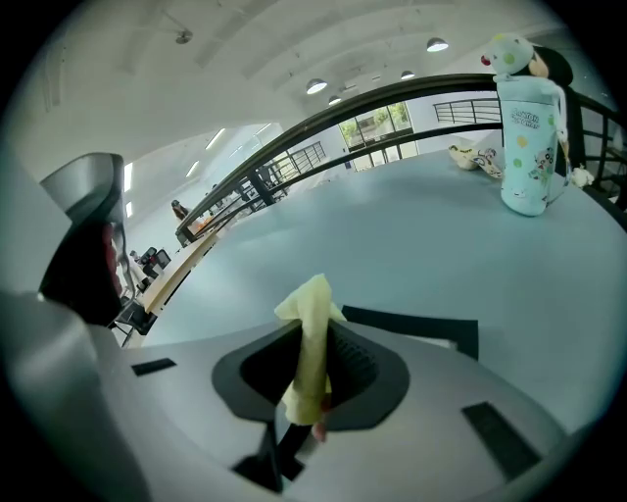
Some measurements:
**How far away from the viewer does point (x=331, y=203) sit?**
About 0.36 m

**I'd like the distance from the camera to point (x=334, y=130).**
About 5.38 m

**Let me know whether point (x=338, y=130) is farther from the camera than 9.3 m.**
No

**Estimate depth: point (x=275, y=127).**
About 4.00 m

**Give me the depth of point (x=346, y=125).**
About 5.00 m

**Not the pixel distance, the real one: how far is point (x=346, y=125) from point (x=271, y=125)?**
About 3.10 m

